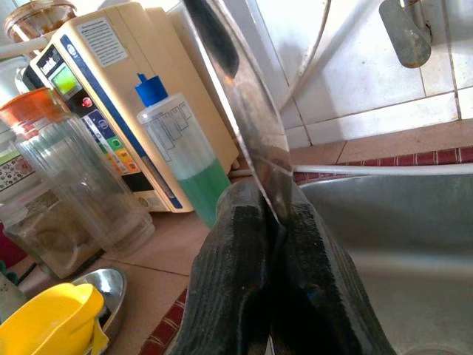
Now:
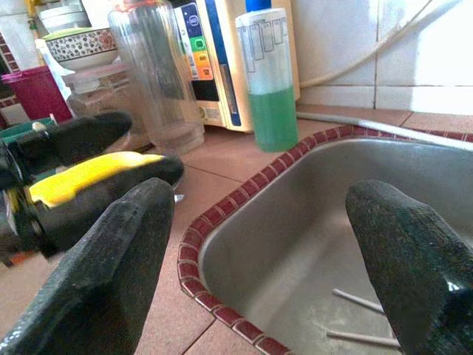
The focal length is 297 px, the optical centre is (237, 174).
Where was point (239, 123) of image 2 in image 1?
[180, 206]
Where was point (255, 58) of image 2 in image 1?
[167, 148]
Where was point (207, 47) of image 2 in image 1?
[124, 145]
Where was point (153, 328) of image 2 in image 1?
out of view
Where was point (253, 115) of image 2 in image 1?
[188, 197]
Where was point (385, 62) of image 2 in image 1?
[304, 102]
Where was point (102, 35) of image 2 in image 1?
[18, 162]
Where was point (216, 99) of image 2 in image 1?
[151, 188]
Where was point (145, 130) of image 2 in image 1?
[92, 237]
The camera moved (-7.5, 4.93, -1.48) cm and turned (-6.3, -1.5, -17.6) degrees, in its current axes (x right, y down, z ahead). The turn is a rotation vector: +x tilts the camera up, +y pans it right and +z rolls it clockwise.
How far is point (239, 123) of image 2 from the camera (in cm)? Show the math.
In image 1: (180, 206)
Lens distortion: small
With the camera's turn undone = (180, 206) rotated by (6.3, 1.5, 17.6) degrees = (186, 156)
Shift in x = 186 - 239 = -53 px
Pixels from centre = 186 - 237 = -51 px
Depth = (focal length * move right - pixels from centre * move ahead) / shift = (297 * (-7.5) - (-51) * (-1.48)) / (-53) = (-2227.5 - 75.48) / (-53) = -2302.98 / (-53) = 43.5 cm
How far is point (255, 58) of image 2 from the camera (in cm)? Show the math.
In image 1: (167, 148)
Lens distortion: small
With the camera's turn undone = (167, 148) rotated by (6.3, 1.5, 17.6) degrees = (190, 96)
Shift in x = 190 - 255 = -65 px
Pixels from centre = 190 - 237 = -47 px
Depth = (focal length * move right - pixels from centre * move ahead) / shift = (297 * (-7.5) - (-47) * (-1.48)) / (-65) = (-2227.5 - 69.56) / (-65) = -2297.06 / (-65) = 35.3 cm
